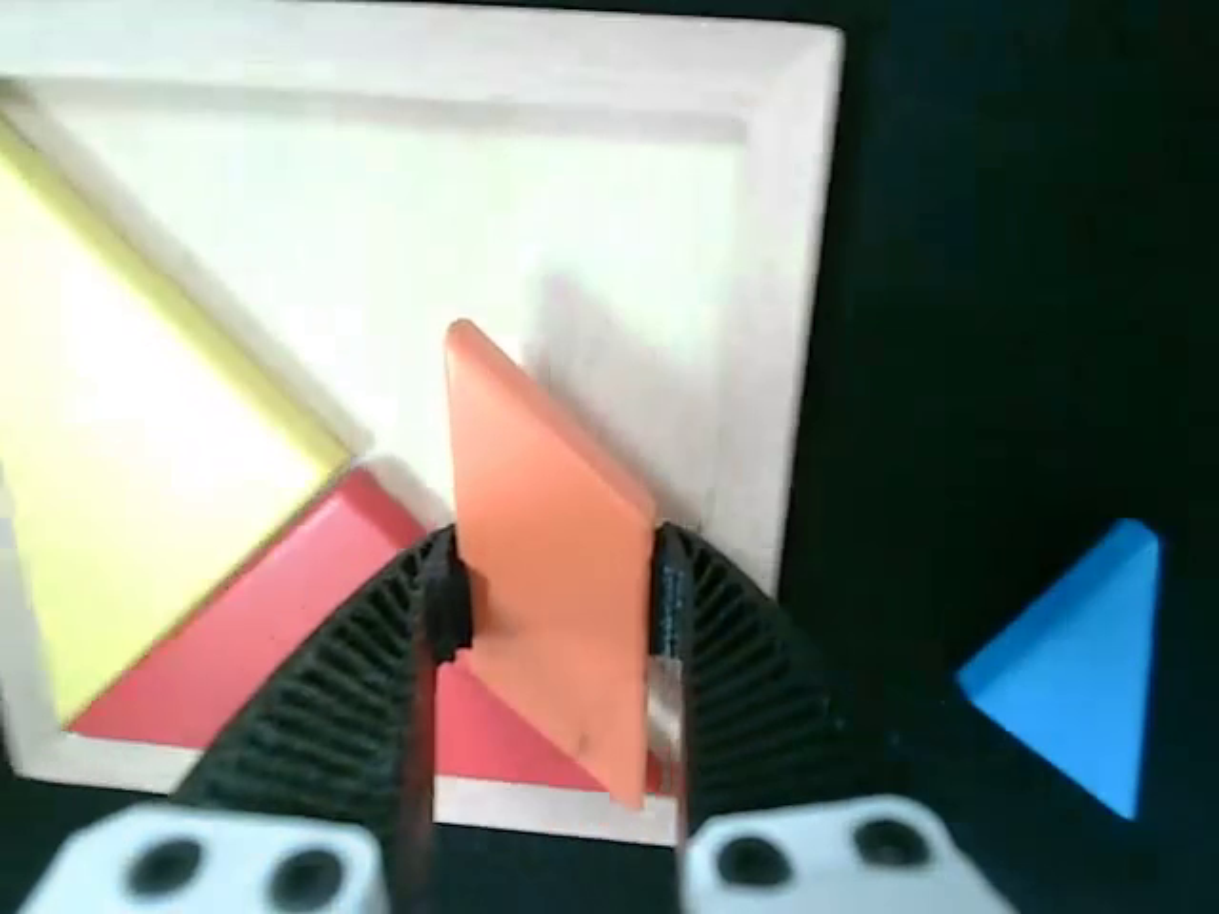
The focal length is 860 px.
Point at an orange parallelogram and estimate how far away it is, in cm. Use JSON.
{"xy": [555, 555], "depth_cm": 12.3}
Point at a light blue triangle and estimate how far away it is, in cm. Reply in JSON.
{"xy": [1079, 655], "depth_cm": 12.9}
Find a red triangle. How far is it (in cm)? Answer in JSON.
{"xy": [265, 648], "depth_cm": 14.6}
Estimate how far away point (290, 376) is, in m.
0.134
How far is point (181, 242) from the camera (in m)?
0.127
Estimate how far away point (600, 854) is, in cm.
16.1
